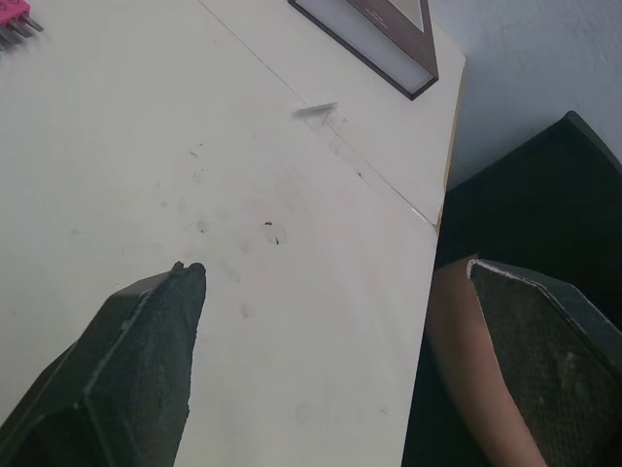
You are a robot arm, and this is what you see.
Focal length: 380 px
Checking point (51, 61) against point (77, 259), the one with less depth is point (77, 259).
The 3D distance between point (263, 78) and point (525, 275) comes to 25 cm.
The distance separating point (321, 402) and point (77, 259) is roughly 13 cm.
For point (263, 78) versus point (525, 275), the deeper object is point (263, 78).
Between point (404, 17) and point (321, 402), the object deeper in the scene is point (404, 17).
The depth of point (155, 235) is 18 cm.
In the real scene, point (155, 235) and point (51, 61) are separated by 10 cm, point to point.
